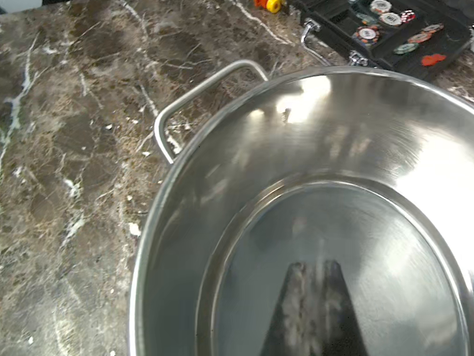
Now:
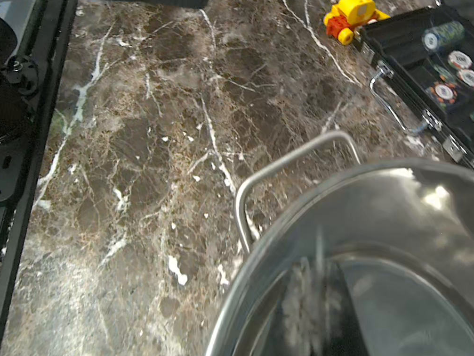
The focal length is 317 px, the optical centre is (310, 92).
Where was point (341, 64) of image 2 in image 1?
[273, 30]
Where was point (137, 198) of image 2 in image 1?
[89, 183]
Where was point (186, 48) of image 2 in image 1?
[117, 44]
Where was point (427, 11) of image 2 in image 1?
out of view
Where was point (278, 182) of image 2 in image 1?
hidden
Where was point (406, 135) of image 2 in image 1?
hidden
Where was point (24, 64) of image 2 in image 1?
out of view
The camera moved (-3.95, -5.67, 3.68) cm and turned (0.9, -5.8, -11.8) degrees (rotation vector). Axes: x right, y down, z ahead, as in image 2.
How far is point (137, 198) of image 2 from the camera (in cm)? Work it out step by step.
Same point in image 1: (89, 183)
Lens distortion: small, but non-square pixels can throw off triangulation
Estimated depth ≈ 35.1 cm
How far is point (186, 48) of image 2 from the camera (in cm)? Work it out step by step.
Same point in image 1: (117, 44)
Lens distortion: small
Without the rotation = (117, 44) rotated by (-0.9, 5.8, 11.8) degrees = (171, 18)
Shift in y = 18 − 48 = -30 px
Pixels from centre = 18 − 92 = -74 px
Depth = (focal length × move down − pixels from centre × move ahead) / shift = (317 × (-5.67) − (-74) × 3.68) / (-30) = (-1797.39 − (-272.32)) / (-30) = -1525.07 / (-30) = 50.8 cm
